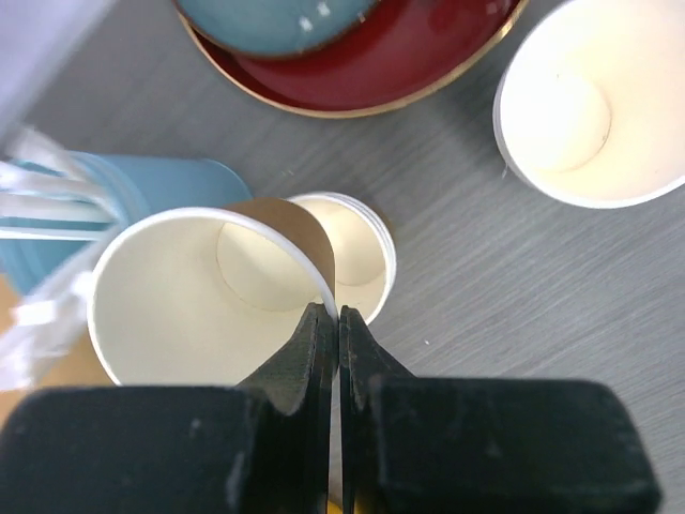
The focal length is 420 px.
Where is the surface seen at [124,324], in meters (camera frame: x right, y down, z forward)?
(-0.083, 0.025, 0.158)

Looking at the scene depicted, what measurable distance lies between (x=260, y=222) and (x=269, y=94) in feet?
0.801

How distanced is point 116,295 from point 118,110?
324 millimetres

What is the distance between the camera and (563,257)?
0.319 metres

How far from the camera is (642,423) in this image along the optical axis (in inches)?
12.79

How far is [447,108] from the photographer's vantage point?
0.323 metres

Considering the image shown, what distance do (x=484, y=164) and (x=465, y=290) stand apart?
0.333ft

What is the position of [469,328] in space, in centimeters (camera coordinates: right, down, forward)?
(10.4, 5.7, 34.8)

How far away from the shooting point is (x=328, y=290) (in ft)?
0.437

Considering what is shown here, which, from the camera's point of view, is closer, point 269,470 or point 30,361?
point 269,470

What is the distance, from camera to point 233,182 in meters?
0.364

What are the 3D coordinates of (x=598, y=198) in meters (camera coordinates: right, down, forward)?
(0.113, -0.027, 0.185)

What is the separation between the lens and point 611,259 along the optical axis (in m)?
0.311

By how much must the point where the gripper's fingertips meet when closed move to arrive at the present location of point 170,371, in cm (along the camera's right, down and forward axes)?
(-6.6, 2.7, 1.9)

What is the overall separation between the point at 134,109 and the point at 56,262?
0.193m

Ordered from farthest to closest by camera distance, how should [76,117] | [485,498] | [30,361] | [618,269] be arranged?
[76,117]
[618,269]
[30,361]
[485,498]

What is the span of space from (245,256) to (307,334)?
10.6cm

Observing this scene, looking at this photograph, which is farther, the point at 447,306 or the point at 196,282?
the point at 447,306

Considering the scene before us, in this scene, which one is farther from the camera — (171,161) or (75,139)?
(75,139)

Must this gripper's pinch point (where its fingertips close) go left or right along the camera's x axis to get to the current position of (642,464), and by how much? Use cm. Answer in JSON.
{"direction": "right", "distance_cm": 2.6}

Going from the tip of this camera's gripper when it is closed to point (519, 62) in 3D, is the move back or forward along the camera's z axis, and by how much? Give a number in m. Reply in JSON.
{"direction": "forward", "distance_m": 0.029}

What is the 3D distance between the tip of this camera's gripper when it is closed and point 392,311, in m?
0.221

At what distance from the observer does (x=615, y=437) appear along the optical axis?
3.2 cm

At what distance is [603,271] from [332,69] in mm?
262

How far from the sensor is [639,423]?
32.6 centimetres

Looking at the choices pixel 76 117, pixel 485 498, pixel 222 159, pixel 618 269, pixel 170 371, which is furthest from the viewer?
pixel 76 117

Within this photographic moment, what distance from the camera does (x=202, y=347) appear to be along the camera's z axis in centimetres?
18.5
